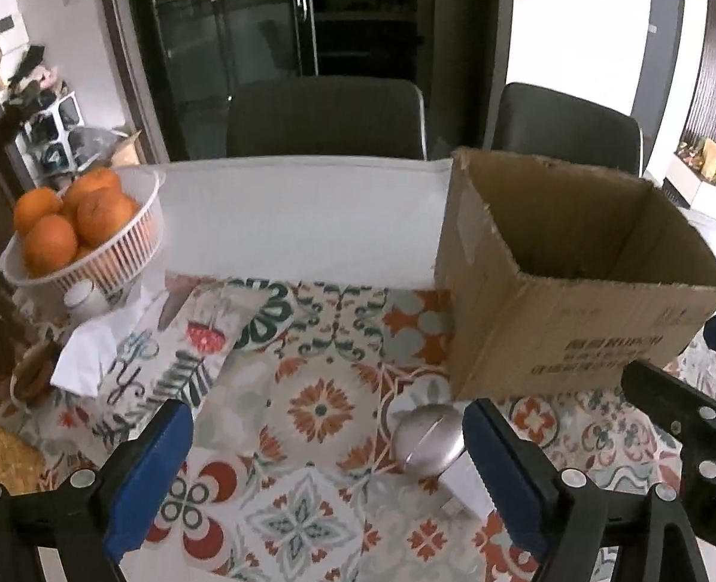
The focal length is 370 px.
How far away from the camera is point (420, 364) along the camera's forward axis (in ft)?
1.04

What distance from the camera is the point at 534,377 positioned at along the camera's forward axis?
26.1 cm

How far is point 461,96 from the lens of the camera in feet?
4.56

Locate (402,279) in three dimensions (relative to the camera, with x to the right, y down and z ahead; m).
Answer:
(0.047, -0.012, 0.390)

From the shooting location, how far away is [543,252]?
34.9cm

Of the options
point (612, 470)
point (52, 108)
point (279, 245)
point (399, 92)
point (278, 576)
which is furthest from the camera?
point (52, 108)

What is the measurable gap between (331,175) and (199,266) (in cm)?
25.2

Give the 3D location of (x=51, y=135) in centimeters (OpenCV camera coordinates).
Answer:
(-135.9, -72.9, 112.0)

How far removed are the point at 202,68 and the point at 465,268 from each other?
1.56 meters

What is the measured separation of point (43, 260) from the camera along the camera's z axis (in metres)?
0.28

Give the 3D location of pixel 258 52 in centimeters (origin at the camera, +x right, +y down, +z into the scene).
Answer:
(-37.7, -96.9, 122.1)

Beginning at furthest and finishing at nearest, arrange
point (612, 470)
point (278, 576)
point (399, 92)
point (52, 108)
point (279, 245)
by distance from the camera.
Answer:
point (52, 108) → point (399, 92) → point (279, 245) → point (612, 470) → point (278, 576)

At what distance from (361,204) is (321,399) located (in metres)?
0.28

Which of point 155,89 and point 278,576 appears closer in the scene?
point 278,576

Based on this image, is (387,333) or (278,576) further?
(387,333)

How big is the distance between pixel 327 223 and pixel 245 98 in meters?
0.35

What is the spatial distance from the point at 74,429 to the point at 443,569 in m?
0.31

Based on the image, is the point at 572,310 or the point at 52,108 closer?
the point at 572,310

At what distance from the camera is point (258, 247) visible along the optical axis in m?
0.43

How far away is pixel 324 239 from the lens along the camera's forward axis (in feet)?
1.44

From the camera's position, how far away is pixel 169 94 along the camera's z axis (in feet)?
4.37

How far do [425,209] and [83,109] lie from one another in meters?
1.75

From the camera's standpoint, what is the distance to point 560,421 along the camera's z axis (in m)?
0.28
